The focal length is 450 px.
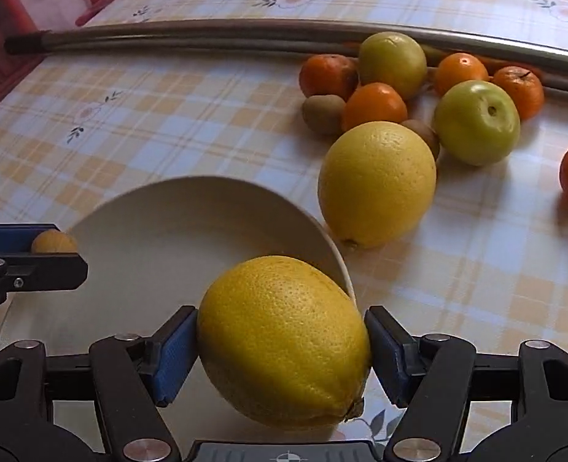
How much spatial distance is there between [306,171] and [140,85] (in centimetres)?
21.1

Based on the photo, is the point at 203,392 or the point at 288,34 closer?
the point at 203,392

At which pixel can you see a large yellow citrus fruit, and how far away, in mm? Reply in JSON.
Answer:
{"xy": [283, 341], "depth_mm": 113}

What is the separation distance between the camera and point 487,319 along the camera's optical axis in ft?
0.633

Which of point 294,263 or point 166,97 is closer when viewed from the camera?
point 294,263

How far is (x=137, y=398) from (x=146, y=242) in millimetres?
200

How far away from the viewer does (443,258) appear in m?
0.218

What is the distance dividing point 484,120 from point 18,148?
0.409 m

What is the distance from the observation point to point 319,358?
0.111 m

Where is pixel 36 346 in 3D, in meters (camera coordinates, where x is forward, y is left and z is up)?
(0.085, 0.052, -0.025)

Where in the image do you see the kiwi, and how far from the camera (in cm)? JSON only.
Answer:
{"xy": [54, 241], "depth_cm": 21.6}

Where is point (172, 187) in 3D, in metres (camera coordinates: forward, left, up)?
(0.258, 0.064, 0.025)

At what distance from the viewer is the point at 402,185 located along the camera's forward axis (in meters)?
0.198

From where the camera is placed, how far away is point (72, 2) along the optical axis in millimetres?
658

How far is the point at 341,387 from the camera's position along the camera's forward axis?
111 millimetres

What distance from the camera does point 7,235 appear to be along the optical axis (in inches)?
8.54

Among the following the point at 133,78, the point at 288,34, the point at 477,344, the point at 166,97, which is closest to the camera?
the point at 477,344

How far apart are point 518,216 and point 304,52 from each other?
21.3cm

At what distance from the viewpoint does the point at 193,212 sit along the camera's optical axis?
25.9 cm
